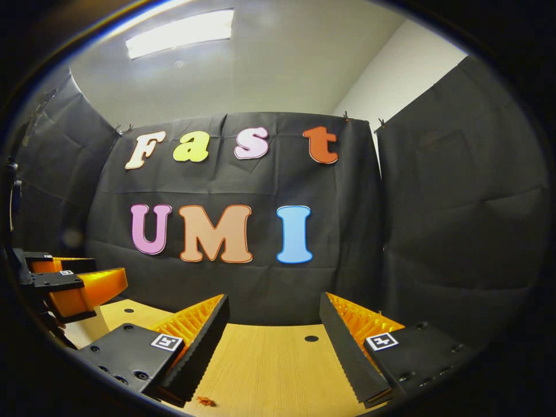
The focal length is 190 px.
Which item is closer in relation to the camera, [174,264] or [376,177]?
[174,264]

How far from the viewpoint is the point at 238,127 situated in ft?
3.736

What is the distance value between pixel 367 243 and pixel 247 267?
1.969 ft

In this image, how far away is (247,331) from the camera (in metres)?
0.694

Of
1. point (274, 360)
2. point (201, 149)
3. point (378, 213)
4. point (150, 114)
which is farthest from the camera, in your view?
point (150, 114)

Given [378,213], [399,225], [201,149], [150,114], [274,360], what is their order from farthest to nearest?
[150,114]
[201,149]
[378,213]
[399,225]
[274,360]

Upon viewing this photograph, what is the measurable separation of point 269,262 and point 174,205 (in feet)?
2.045

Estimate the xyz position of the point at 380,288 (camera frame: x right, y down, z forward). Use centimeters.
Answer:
(53.5, 44.6, 79.3)

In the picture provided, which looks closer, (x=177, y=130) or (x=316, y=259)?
(x=316, y=259)

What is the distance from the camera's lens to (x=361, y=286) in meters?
0.804

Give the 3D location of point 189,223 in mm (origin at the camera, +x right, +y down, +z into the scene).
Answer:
(-458, 78, 909)

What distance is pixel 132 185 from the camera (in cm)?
100.8

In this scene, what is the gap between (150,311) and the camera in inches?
27.96

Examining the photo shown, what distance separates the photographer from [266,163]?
1.021m

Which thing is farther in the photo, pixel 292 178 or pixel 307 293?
pixel 292 178

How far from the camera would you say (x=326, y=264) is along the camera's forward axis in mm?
835

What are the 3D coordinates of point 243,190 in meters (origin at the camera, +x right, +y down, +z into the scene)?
(-0.175, -0.110, 0.968)

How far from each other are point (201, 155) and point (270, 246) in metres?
0.739

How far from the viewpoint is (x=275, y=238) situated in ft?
2.900

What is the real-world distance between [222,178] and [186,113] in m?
1.829

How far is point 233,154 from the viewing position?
106.0cm

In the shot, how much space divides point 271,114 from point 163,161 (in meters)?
0.797

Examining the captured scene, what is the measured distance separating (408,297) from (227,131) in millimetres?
1439
